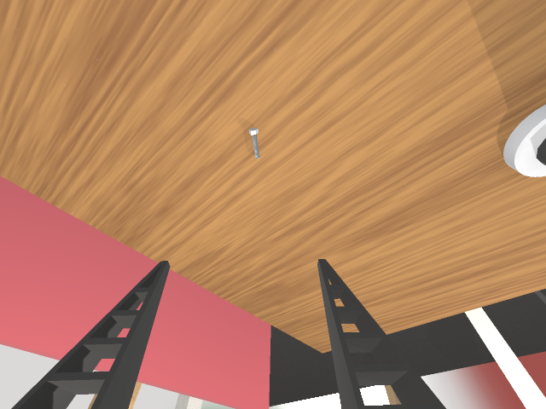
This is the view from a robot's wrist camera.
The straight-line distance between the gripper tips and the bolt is 18.9 cm.
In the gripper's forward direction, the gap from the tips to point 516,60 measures 18.8 cm.
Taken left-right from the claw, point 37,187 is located 31.2 cm left.
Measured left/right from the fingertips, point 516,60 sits 25.4 cm right.
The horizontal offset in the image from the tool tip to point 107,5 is 12.6 cm left.
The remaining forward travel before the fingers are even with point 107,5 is 20.7 cm.
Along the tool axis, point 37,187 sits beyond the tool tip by 20.9 cm.
